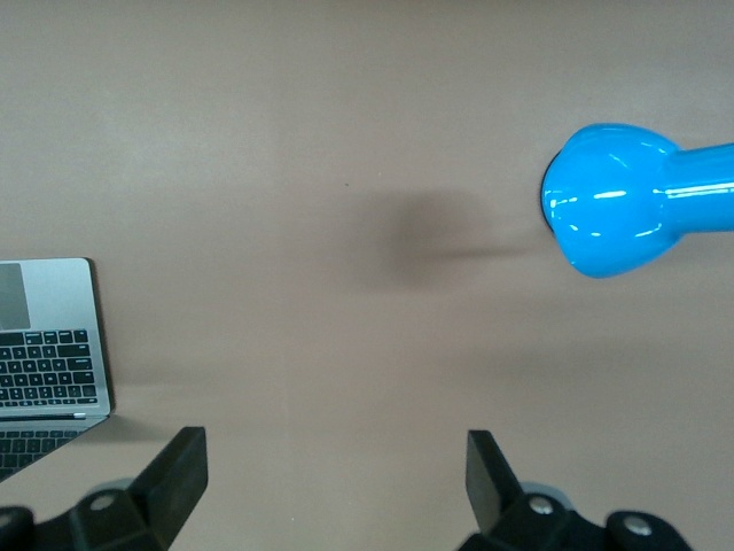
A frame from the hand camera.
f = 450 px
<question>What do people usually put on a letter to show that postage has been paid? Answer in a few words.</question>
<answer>A postage stamp</answer>
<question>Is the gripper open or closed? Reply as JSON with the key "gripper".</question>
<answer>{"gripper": "open"}</answer>
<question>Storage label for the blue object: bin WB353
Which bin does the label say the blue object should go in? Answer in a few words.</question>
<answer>Bin WB353</answer>
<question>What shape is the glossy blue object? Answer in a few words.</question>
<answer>Rounded bulb with a narrower neck</answer>
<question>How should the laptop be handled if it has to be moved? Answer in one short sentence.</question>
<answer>Close it gently and support it from underneath, without pressing on the screen or keys.</answer>
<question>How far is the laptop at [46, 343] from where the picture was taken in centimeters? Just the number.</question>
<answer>56.5</answer>
